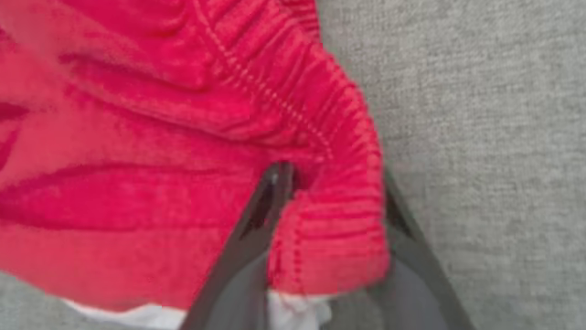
The distance between the lens and the spot at <133, 139> is 0.113 meters.
The spot at <211, 95> lies at roughly 0.106 meters from the camera.
The spot at <331, 65> and the elastic waistband seen at <262, 47> are 0.017 meters apart.
In this image, the depth of the elastic waistband seen at <262, 47> is roughly 0.100 meters.
The spot at <270, 233> is at a depth of 0.079 meters.
